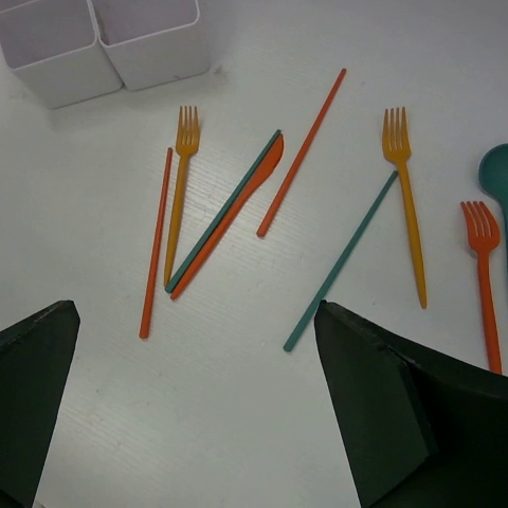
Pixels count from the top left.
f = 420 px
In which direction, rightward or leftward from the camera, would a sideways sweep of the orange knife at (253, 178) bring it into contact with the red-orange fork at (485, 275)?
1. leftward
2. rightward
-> 2
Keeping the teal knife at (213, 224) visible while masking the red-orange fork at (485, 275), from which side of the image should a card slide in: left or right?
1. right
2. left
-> 1
